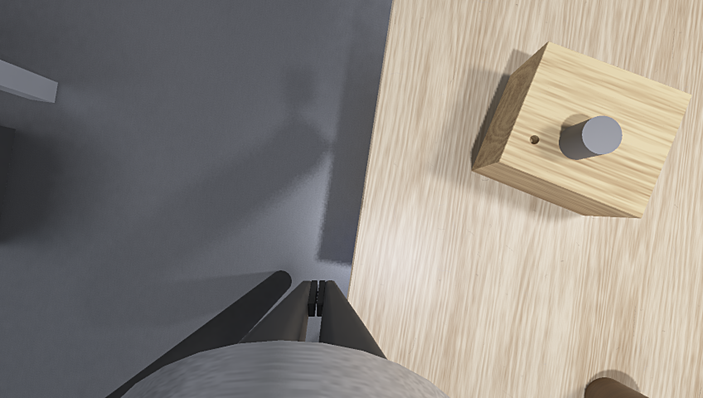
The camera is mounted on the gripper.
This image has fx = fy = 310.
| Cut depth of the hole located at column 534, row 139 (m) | 0.010 |
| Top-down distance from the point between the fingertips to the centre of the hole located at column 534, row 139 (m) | 0.184 |
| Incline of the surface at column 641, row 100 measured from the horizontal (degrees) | 0 |
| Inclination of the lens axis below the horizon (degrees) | 87 |
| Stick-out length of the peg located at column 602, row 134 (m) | 0.028 |
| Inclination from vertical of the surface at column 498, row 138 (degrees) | 0 |
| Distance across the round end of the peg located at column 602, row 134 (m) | 0.029 |
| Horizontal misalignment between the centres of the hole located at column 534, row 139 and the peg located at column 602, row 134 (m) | 0.035 |
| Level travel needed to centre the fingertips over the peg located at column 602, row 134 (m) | 0.214 |
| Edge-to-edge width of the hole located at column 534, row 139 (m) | 0.008 |
